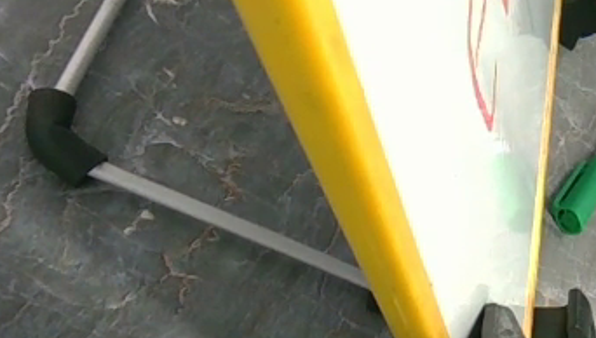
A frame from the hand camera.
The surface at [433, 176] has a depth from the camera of 96 millimetres.
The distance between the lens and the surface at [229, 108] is 234 millimetres.
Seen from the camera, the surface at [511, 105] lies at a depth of 172 millimetres.
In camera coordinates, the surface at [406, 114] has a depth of 84 millimetres.
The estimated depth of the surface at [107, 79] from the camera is 225 millimetres.
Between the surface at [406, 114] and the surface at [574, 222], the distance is 201 millimetres.
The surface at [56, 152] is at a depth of 204 millimetres.
